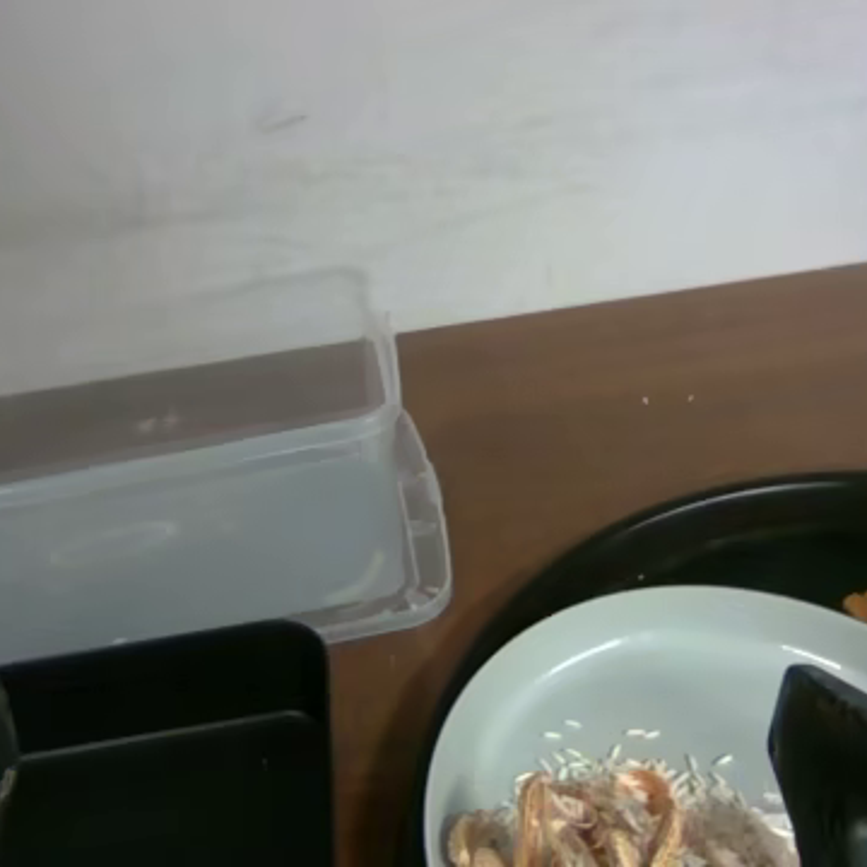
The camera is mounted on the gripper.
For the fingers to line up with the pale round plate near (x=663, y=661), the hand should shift 0.101 m to the right.
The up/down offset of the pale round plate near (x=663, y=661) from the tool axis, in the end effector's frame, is 0.136 m down.
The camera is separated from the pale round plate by 0.297 m.
